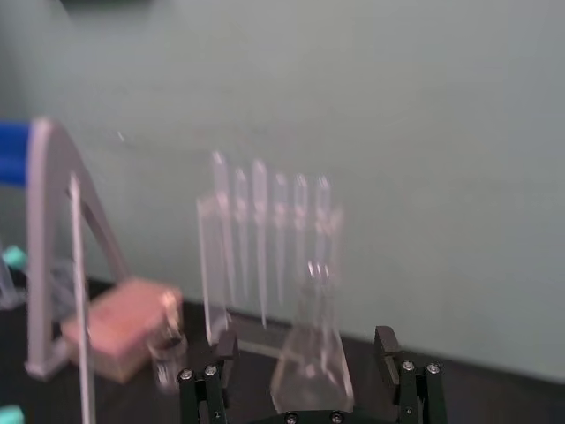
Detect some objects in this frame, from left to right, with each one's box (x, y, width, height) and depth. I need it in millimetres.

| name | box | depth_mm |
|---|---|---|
| grey plastic stand | [0, 240, 26, 70] | 525 |
| teal cap | [3, 246, 24, 25] | 432 |
| grey plastic stand | [26, 119, 104, 261] | 367 |
| pink box | [61, 277, 122, 105] | 405 |
| small glass bottle | [147, 292, 40, 102] | 388 |
| clear plastic pipette | [212, 151, 24, 154] | 382 |
| clear plastic pipette | [252, 160, 15, 169] | 373 |
| clear glass erlenmeyer flask | [271, 262, 83, 151] | 350 |

